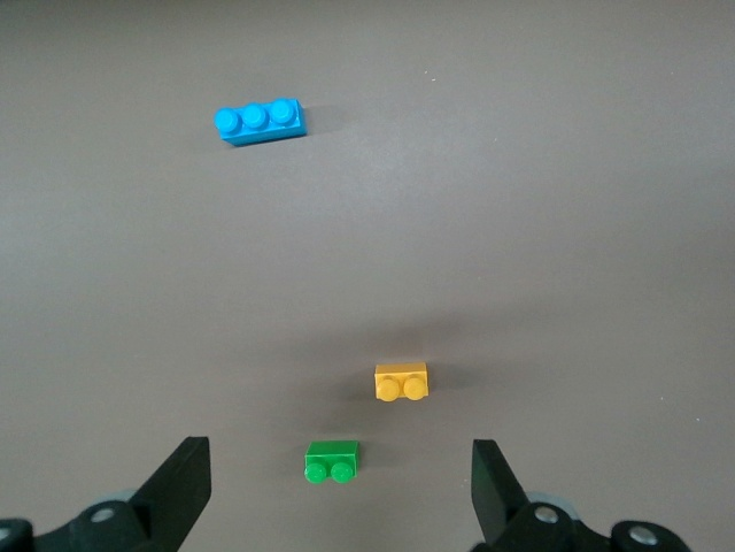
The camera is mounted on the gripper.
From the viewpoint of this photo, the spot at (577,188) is 529 mm away.
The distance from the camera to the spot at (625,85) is 511 mm.
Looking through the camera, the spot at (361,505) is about 598 mm away.
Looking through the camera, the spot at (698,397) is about 557 mm away.
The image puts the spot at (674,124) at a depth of 514 mm.
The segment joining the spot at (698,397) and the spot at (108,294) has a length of 765 mm.
